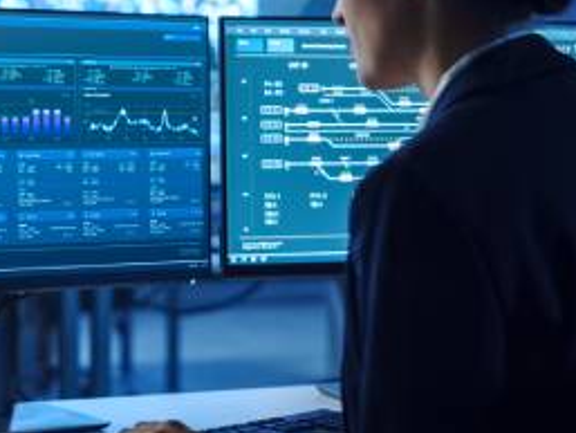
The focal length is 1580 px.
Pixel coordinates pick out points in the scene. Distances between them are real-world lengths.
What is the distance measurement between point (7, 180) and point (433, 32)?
0.66m

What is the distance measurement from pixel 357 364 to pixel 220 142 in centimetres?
80

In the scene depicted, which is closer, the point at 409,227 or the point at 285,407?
the point at 409,227

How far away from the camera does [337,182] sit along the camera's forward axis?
2.10m

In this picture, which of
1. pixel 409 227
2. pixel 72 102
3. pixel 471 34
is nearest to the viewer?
pixel 409 227

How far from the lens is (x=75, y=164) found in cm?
191

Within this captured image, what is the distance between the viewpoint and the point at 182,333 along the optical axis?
796 cm

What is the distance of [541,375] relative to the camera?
1.24 m

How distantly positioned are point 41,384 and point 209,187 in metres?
3.62

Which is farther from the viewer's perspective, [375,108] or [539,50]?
[375,108]

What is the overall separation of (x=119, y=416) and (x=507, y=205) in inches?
35.1

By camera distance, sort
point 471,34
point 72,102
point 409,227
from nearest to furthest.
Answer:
point 409,227 < point 471,34 < point 72,102

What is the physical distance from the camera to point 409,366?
120 cm

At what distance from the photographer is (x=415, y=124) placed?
84.7 inches

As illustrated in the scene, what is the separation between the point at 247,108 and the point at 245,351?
551cm

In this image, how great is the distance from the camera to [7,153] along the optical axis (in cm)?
186

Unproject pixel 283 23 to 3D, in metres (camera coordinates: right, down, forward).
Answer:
(-0.01, -0.25, 2.05)

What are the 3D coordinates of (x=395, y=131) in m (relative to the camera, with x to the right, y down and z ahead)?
(0.14, -0.11, 2.15)

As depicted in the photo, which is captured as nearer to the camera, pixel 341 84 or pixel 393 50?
pixel 393 50

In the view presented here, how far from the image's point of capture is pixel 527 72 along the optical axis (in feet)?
4.43

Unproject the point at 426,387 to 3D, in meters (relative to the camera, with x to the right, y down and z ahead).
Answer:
(0.10, 0.13, 1.20)

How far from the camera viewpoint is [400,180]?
1202mm

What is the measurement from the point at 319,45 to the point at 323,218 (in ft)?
0.74
